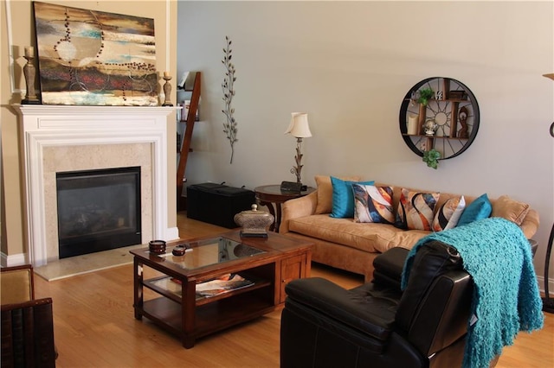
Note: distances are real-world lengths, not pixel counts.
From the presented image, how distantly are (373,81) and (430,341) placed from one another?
339 cm

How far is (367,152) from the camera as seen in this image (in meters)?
5.11

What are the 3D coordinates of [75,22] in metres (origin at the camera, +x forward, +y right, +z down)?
(4.37, -1.70, -1.37)

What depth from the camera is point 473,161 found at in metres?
4.39

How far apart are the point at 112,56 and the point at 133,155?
934mm

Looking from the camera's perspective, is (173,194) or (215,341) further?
(173,194)

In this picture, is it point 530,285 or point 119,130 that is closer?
point 530,285

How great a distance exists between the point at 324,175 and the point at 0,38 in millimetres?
3230

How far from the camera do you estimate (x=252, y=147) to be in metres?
6.31

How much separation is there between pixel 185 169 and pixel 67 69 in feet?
10.1

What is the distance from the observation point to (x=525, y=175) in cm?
412

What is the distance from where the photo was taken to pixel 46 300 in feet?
7.01

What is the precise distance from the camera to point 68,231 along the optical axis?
4625 mm

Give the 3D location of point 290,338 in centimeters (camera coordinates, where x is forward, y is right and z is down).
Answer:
(258, 7, 77)

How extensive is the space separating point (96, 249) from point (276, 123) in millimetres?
2439

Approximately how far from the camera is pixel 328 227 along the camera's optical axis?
4.40m

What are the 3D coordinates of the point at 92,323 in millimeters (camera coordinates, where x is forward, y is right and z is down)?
(3328, -1192, 902)

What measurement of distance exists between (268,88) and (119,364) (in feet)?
12.8

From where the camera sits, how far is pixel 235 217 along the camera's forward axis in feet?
12.1

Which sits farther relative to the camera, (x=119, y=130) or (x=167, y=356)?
(x=119, y=130)

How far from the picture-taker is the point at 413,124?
463cm

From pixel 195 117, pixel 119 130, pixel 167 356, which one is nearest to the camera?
pixel 167 356

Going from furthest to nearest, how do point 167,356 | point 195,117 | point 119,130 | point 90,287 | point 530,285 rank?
point 195,117 → point 119,130 → point 90,287 → point 167,356 → point 530,285
